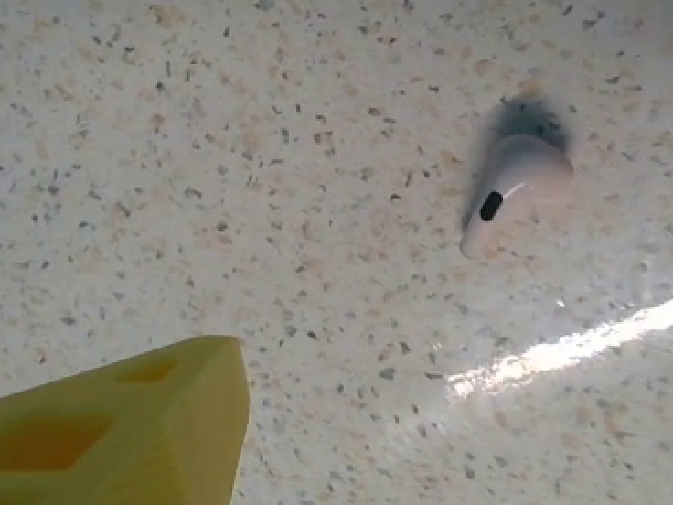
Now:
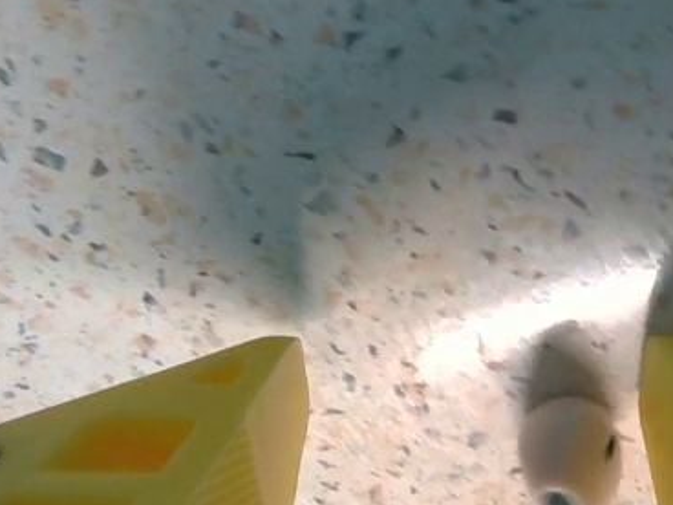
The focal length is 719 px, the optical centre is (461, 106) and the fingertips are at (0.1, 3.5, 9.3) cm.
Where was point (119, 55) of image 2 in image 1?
out of view
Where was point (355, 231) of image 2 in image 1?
[284, 20]
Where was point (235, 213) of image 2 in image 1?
[213, 14]
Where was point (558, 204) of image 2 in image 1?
out of view
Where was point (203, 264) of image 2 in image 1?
[194, 54]
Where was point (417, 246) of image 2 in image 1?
[321, 27]
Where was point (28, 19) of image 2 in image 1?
out of view
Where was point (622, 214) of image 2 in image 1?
out of view
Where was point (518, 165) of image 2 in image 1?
out of view
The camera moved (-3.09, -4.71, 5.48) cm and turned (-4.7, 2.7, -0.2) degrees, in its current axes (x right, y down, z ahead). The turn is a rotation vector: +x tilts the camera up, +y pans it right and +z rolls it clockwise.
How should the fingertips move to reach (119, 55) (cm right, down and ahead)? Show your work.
Match in image 1: out of view, so can't triangulate
Depth: about 9.0 cm
Right of the camera = (x - centre x) * depth / focal length = (119 - 461) * 9.0 / 719 = -4.3 cm
Down from the camera = (y - centre y) * depth / focal length = (55 - 106) * 9.0 / 719 = -0.6 cm
From the fingertips = (right, down, depth) - fingertips = (-4.3, -0.6, 9.0) - (0.1, 3.5, 9.3) = (-4.4, -4.1, -0.3) cm
Is that point where the fingertips would close? no
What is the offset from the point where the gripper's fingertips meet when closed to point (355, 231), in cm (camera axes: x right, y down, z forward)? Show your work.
Match in image 1: (284, 20)
Lens distortion: small
Corrected for the turn = (284, 20) rotated by (4.7, -2.7, 0.2) degrees = (245, -43)
Disparity in y = -43 - 231 = -274 px
Pixels from centre = -43 - 106 = -149 px
Depth = (focal length * move down - pixels from centre * move ahead) / disparity = (719 * (-4.71) - (-149) * 5.48) / (-274) = (-3386.49 - (-816.52)) / (-274) = -2569.97 / (-274) = 9.4 cm
Right of the camera = (x - centre x) * depth / focal length = (355 - 461) * 9.4 / 719 = -1.4 cm
Down from the camera = (y - centre y) * depth / focal length = (231 - 106) * 9.4 / 719 = 1.6 cm
From the fingertips = (right, down, depth) - fingertips = (-1.4, 1.6, 9.4) - (0.1, 3.5, 9.3) = (-1.5, -1.9, 0.1) cm
Is that point where the fingertips would close? maybe
